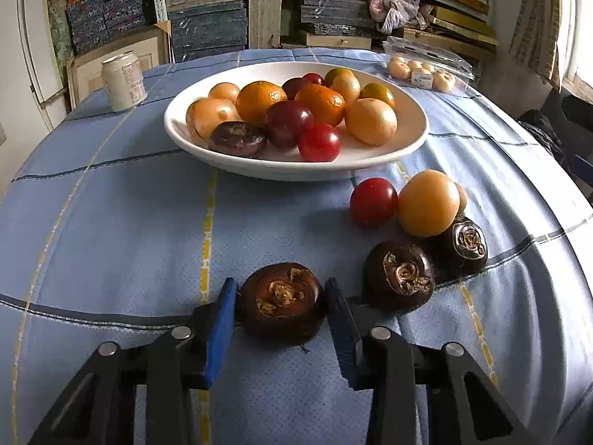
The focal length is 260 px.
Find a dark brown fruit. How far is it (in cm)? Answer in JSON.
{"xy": [279, 307], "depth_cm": 10.7}
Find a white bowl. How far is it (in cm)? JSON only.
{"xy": [275, 164], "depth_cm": 14.5}
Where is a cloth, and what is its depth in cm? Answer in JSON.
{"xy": [104, 234], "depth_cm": 16.1}
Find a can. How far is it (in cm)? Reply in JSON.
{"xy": [120, 70], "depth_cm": 26.6}
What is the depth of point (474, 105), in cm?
34.1
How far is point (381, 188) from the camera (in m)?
0.146
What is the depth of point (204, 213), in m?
0.172
